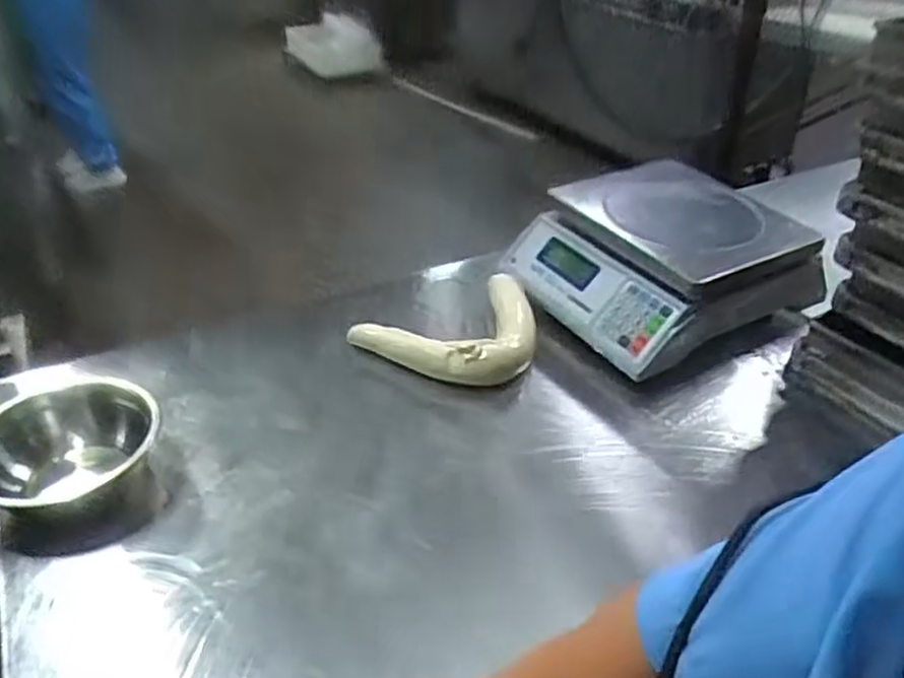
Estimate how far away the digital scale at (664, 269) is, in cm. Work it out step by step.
Endpoints: (502, 263), (824, 295)
Physical span ≈ 41.4 cm
Span in pixels = √((824 - 502)² + (295 - 263)²) = 324 px
Focal length ≈ 750 px
Depth = focal length · physical span / span in pixels = 750 · 41.4 / 324 = 95.8 cm
